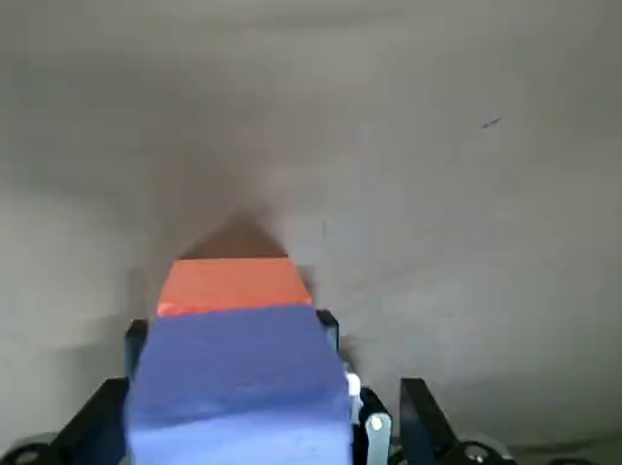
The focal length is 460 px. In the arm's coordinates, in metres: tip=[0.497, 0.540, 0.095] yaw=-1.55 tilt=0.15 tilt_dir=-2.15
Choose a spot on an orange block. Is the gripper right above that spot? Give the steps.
Orange block: at (233, 287)
Going straight down, the gripper lands at: (269, 382)
Gap right in the image ~ -0.012 m
Gap up in the image ~ 0.022 m
Image right, in the arm's axes = (cos(yaw), sin(yaw)) = (cos(-1.55), sin(-1.55)) = (0.021, -1.000)
Image up, in the arm's axes = (-sin(yaw), cos(yaw)) = (1.000, 0.021)
Move = gap right * image right + gap up * image up = -0.012 * (0.021, -1.000) + 0.022 * (1.000, 0.021) = (0.022, 0.012) m
Target = tip + move = (0.497, 0.540) + (0.022, 0.012) = (0.519, 0.552) m
Distance to move = sqrt(0.022**2 + 0.012**2) = 0.025 m
Lined up (within 0.02 m)? 0.025 >= 0.02, so no
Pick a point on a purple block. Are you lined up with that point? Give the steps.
Purple block: at (235, 396)
Going straight down, the gripper lands at: (269, 382)
Gap right in the image ~ -0.011 m
Gap up in the image ~ 0.019 m, after correcting for the viewing angle (in raw pixels, the point is below the landing spot)
Image right, in the arm's axes = (cos(yaw), sin(yaw)) = (cos(-1.55), sin(-1.55)) = (0.021, -1.000)
Image up, in the arm's axes = (-sin(yaw), cos(yaw)) = (1.000, 0.021)
Move = gap right * image right + gap up * image up = -0.011 * (0.021, -1.000) + 0.019 * (1.000, 0.021) = (0.019, 0.011) m
Target = tip + move = (0.497, 0.540) + (0.019, 0.011) = (0.516, 0.551) m
Distance to move = sqrt(0.019**2 + 0.011**2) = 0.022 m
Lined up (within 0.02 m)? 0.022 >= 0.02, so no
